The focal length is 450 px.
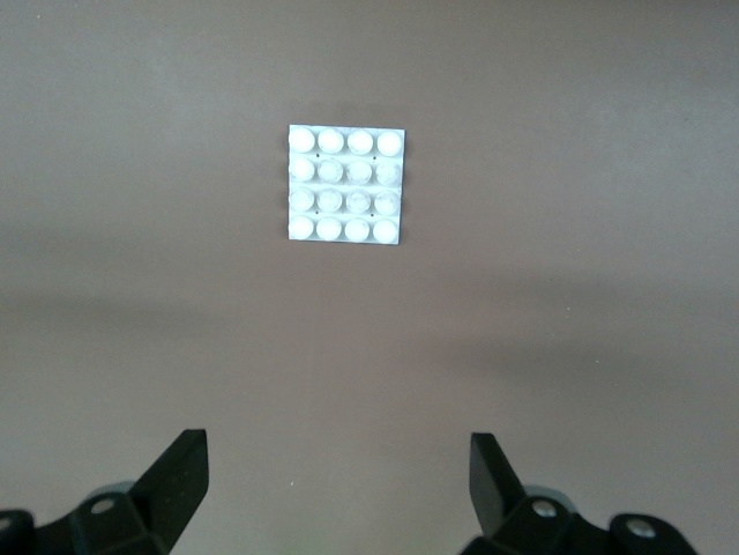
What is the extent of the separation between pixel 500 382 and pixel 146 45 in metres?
0.563

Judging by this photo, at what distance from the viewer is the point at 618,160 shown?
49.4cm

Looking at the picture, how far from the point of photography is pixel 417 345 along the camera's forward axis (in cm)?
54.9

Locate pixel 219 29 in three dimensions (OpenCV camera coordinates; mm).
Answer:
(-164, -268, 476)

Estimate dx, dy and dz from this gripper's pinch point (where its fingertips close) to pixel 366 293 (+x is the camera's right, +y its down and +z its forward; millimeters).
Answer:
(4, -43, 373)

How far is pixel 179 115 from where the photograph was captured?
497 millimetres

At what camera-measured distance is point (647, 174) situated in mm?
496

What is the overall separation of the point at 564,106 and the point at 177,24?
427mm

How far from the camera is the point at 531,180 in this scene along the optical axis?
1.648ft

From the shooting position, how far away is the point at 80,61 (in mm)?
487

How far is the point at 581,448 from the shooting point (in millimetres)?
574

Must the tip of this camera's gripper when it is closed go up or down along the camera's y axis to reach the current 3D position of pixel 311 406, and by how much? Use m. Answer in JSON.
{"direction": "down", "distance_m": 0.103}

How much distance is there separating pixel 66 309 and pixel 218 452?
265 millimetres

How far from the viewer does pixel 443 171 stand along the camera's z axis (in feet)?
1.652

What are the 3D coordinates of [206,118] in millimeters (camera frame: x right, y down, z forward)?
(-186, -180, 497)

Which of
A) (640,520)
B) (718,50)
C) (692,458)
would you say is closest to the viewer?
(640,520)

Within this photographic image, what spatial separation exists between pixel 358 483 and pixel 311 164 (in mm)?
416

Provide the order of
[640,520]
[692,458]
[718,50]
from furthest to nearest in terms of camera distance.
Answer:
1. [692,458]
2. [718,50]
3. [640,520]

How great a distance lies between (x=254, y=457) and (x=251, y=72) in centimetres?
47.5

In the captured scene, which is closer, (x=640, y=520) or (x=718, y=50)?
(x=640, y=520)

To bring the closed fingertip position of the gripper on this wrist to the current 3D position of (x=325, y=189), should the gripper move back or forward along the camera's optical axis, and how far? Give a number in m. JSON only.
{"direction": "forward", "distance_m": 0.340}

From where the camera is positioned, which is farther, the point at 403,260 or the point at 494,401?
the point at 494,401

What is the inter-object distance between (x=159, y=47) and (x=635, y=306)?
2.026 ft

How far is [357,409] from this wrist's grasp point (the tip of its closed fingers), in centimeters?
42.1

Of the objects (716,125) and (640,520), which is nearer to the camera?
(640,520)

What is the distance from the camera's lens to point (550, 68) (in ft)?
1.559

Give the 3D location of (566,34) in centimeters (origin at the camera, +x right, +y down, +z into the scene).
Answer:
(20.5, -25.9, 46.7)
